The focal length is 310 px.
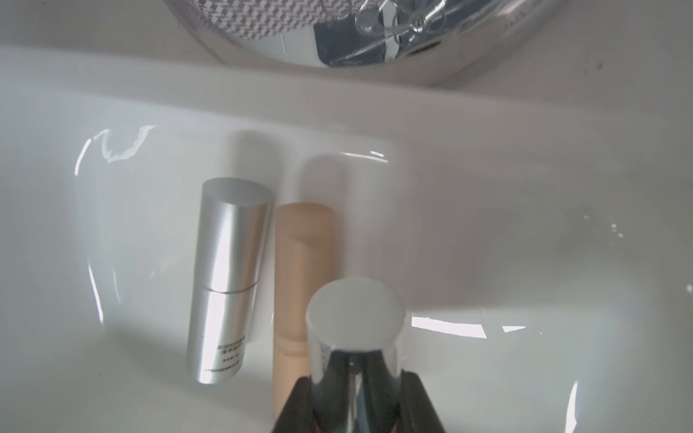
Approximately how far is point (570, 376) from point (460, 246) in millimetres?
56

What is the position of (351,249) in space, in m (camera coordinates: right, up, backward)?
(0.002, -0.012, -0.119)

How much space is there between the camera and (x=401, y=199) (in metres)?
0.11

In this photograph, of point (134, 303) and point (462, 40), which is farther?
point (134, 303)

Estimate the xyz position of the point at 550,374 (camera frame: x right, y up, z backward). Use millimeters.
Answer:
(71, -52, -112)

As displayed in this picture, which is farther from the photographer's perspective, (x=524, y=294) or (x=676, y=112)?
(x=524, y=294)

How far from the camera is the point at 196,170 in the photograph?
12.3cm

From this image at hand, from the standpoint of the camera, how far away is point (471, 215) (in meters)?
0.10

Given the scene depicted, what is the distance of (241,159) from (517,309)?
4.38 inches

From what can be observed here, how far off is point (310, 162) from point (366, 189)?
0.02 metres

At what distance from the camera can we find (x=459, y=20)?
0.08m

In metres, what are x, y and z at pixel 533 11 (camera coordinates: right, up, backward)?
(0.045, 0.047, -0.075)

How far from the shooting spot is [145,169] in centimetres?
12.8

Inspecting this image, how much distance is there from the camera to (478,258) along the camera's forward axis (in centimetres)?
10.7

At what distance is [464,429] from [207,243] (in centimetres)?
12.3

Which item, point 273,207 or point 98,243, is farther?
point 98,243

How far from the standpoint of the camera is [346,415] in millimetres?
68

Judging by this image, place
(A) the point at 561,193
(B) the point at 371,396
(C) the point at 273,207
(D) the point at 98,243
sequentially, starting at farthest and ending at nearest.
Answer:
(D) the point at 98,243, (C) the point at 273,207, (A) the point at 561,193, (B) the point at 371,396

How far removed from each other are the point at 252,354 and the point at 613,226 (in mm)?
147

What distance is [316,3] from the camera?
0.09 metres

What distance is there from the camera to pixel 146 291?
0.493 ft

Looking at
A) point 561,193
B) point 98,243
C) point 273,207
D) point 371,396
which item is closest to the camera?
point 371,396

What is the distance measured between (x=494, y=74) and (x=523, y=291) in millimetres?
66
